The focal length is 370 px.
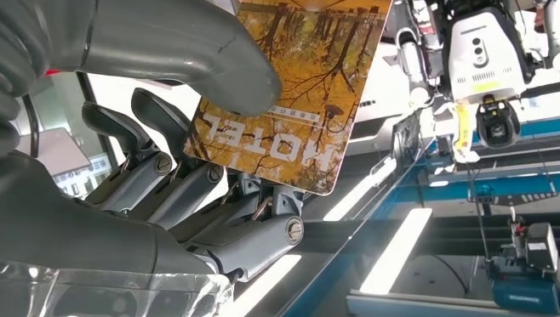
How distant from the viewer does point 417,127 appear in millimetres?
4876

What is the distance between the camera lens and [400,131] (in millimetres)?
4721

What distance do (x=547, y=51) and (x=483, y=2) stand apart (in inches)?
13.71

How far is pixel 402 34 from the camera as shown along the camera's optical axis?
5.887 ft

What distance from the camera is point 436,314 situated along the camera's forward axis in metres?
2.128

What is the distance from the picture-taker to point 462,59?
1638 millimetres

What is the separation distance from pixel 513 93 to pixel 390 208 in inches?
102.79

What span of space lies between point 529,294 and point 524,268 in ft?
0.446

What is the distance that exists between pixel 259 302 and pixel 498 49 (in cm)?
244.8

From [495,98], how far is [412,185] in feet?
10.102

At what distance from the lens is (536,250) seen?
176.9 cm

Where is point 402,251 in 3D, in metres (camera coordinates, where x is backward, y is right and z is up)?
(-3.044, 1.010, -0.762)

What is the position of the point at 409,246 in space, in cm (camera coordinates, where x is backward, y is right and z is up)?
(-308.7, 108.1, -73.7)

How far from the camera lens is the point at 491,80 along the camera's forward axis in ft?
5.279

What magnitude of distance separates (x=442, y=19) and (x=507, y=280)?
1325mm

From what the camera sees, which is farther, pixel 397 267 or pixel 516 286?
pixel 397 267

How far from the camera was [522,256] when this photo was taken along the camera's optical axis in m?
1.872

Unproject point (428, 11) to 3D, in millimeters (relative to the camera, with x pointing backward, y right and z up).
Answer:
(-1781, 727, 722)

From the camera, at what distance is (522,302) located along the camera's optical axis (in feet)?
5.881

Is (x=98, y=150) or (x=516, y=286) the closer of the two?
(x=516, y=286)
